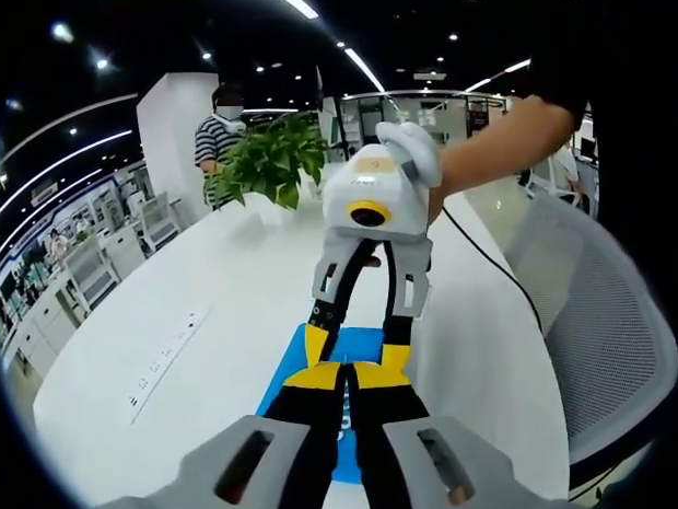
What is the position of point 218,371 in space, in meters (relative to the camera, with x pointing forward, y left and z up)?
(0.273, 0.178, -0.170)

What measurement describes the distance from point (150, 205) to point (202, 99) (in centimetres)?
177.7

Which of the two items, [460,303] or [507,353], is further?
[460,303]

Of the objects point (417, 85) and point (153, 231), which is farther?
point (417, 85)

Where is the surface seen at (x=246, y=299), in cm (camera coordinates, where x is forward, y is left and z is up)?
(41.5, 17.9, -8.6)

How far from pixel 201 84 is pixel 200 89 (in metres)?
0.087

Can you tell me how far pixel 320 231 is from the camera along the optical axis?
63.1cm

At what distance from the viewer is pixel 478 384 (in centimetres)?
20.1

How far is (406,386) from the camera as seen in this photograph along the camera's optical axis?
0.077 meters

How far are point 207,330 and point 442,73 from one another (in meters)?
6.063

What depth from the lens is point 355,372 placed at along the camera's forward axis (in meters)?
0.096

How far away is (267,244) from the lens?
2.018ft

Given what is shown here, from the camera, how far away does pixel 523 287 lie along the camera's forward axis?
0.337 m

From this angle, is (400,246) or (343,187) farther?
(400,246)

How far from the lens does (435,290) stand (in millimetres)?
358

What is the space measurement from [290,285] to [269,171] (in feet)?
1.127

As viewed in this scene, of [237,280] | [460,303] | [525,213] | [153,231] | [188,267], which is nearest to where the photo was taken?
[460,303]

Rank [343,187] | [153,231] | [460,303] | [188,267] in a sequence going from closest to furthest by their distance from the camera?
1. [343,187]
2. [460,303]
3. [188,267]
4. [153,231]

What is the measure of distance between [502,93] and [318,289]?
6900 mm

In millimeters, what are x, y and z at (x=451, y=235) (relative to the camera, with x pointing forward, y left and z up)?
(502, -266, 45)

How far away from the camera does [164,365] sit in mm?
278

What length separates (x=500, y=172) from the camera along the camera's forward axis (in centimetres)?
19.8

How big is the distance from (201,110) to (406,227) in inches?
145.66
